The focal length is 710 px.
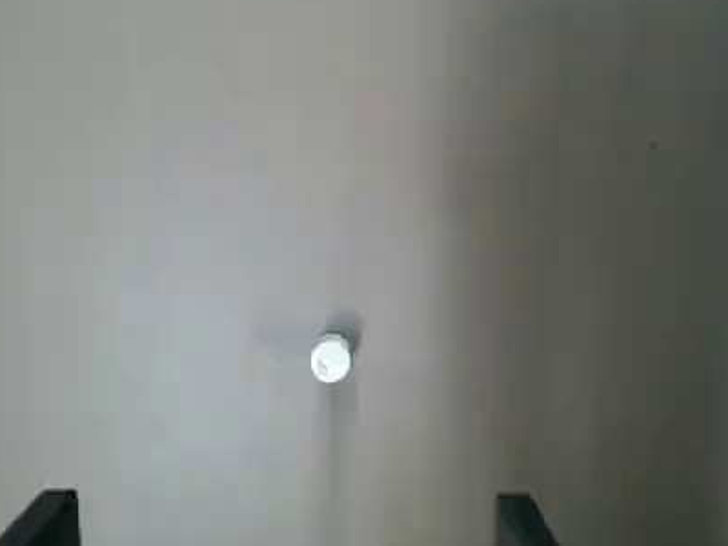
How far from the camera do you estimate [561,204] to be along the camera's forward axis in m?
0.626

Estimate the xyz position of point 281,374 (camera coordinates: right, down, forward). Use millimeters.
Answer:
(-76, 92, 641)

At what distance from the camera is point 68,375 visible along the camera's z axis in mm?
636

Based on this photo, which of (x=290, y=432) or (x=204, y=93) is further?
(x=290, y=432)

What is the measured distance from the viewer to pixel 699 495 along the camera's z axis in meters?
0.665

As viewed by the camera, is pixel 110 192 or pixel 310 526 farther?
pixel 310 526

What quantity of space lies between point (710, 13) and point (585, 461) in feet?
1.331

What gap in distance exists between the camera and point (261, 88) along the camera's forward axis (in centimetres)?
60.6

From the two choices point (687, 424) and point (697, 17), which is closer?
point (697, 17)

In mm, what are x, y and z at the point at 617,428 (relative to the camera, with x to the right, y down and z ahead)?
(231, 142, 654)

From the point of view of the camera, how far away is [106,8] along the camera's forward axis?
593mm

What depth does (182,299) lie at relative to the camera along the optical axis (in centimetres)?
62.9

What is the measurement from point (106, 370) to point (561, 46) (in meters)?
0.493

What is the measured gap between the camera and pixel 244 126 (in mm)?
610

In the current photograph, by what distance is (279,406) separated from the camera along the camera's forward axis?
2.115 ft

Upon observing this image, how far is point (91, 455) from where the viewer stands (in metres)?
0.647

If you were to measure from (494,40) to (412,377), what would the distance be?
302 millimetres

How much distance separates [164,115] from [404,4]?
22.7cm

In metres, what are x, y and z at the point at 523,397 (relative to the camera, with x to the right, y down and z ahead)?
(0.144, 0.113, 0.648)

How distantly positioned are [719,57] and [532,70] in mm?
159

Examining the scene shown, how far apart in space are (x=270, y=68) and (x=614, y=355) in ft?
1.303
